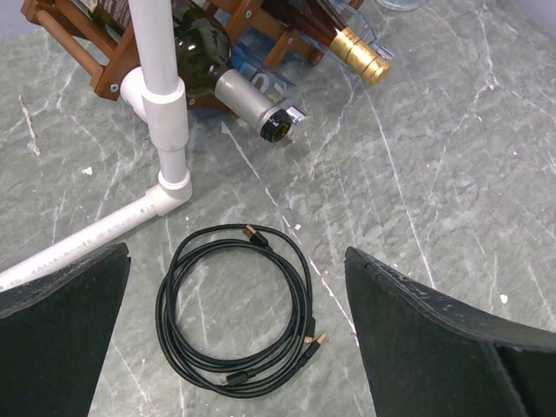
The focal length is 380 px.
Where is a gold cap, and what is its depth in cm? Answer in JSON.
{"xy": [350, 48], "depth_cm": 38.8}
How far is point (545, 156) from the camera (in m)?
0.515
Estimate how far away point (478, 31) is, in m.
0.625
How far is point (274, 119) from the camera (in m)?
0.302
